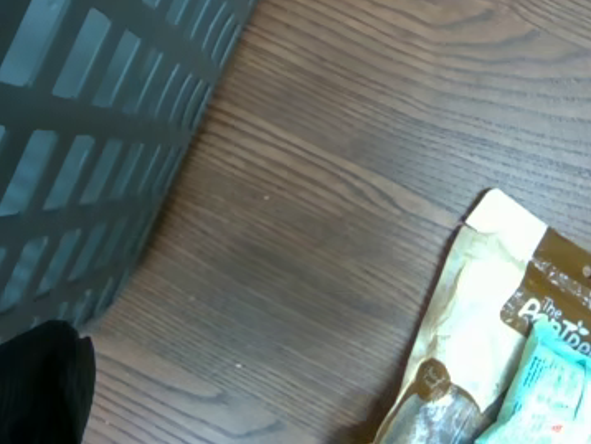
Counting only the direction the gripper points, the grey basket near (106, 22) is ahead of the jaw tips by 3.9 inches.
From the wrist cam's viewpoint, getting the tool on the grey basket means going up.
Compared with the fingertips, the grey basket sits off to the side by 2.9 inches to the left.
